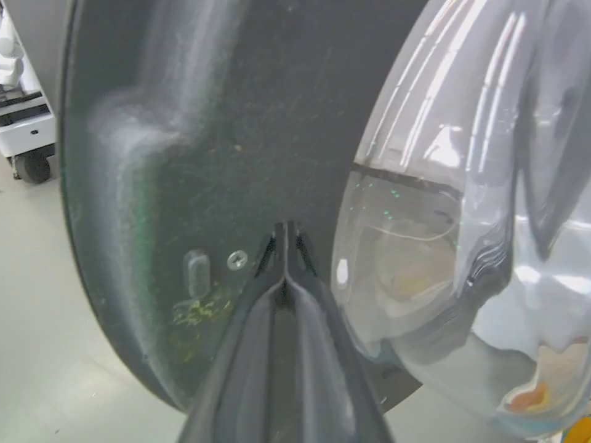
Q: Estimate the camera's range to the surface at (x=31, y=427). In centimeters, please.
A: 53cm
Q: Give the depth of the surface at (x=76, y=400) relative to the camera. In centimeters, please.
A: 58cm
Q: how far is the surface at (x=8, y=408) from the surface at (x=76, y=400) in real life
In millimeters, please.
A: 132mm
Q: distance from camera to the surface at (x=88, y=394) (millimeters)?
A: 588mm
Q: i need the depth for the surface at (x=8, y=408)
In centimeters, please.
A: 55cm
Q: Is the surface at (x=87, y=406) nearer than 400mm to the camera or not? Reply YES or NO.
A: NO
